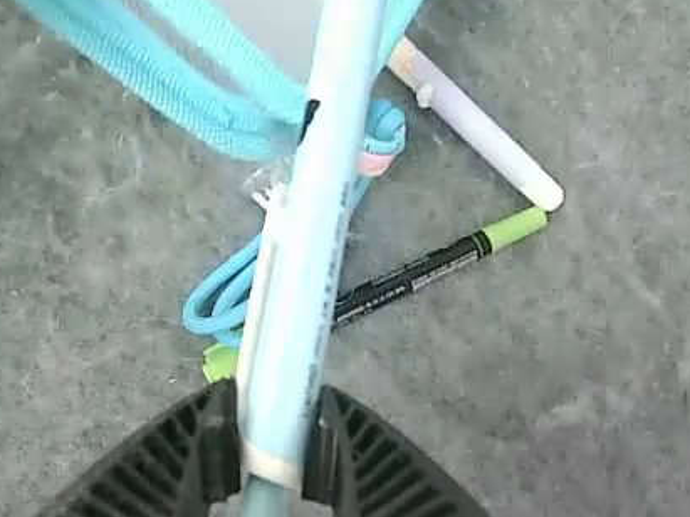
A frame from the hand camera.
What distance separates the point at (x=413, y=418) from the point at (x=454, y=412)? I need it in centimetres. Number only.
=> 1.6
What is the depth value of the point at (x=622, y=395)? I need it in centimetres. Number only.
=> 29.3
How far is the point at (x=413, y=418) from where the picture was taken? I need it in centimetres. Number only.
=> 28.0
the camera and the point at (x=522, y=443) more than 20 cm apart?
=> yes
